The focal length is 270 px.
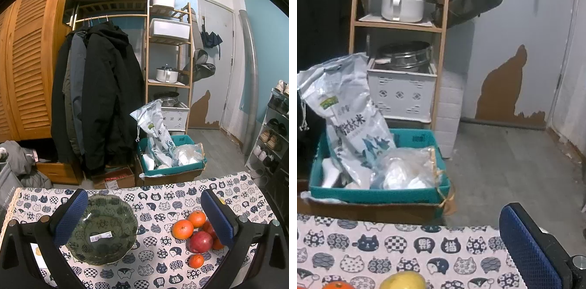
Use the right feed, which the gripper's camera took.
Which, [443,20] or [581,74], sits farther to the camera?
[581,74]

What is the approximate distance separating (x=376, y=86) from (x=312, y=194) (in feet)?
1.297

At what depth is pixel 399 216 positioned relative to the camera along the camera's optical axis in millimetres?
679

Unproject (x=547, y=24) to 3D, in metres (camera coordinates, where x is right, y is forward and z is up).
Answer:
(0.737, 1.556, 0.775)

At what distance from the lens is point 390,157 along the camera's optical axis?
0.677m

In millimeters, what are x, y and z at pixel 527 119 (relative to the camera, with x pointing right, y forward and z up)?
(648, 1917, 176)

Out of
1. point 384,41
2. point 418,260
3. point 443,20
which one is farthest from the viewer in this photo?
point 384,41

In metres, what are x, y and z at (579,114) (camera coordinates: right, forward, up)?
(0.957, 1.657, 0.192)

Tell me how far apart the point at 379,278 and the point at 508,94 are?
1598 millimetres

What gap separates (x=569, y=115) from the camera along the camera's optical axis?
5.717ft

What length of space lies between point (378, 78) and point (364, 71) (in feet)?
0.321

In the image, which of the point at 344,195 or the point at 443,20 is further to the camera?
the point at 443,20

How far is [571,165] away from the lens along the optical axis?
159.3cm

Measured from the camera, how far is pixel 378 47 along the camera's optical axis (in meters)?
0.999

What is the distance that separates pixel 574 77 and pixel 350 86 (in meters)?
1.562

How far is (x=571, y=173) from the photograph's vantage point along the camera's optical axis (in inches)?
59.56

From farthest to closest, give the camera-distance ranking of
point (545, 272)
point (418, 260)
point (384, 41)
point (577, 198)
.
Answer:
point (577, 198), point (384, 41), point (418, 260), point (545, 272)

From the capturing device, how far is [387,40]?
3.356ft

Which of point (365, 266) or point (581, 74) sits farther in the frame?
point (581, 74)

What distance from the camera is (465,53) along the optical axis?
114.4 cm

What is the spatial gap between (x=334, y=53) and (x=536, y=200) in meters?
1.113

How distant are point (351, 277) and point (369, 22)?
2.333 ft

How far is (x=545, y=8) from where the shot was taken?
59.09 inches
